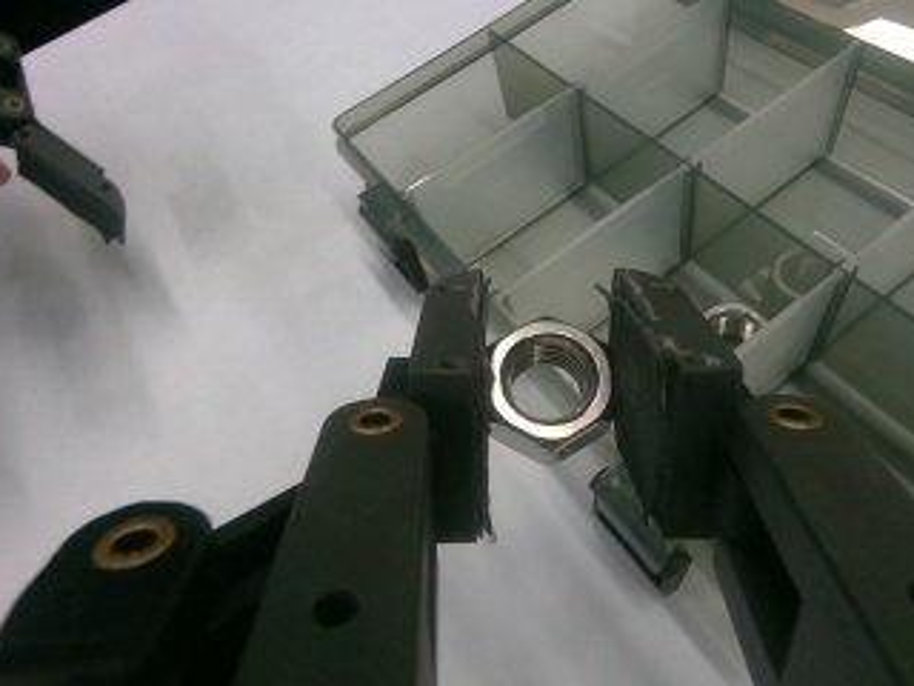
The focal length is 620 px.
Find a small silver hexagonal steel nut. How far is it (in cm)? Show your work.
Position in the image: (549, 344)
Edges: (548, 321), (553, 464)
Apparent span = sqrt((553 - 548)^2 + (464 - 321)^2) = 143 px
True span: about 2.3 cm
Distance from the camera = focal length * true span / apparent span = 620 * 2.3 / 143 = 10.0 cm
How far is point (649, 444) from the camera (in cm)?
8.6
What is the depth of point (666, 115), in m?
0.223
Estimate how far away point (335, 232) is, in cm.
23.7
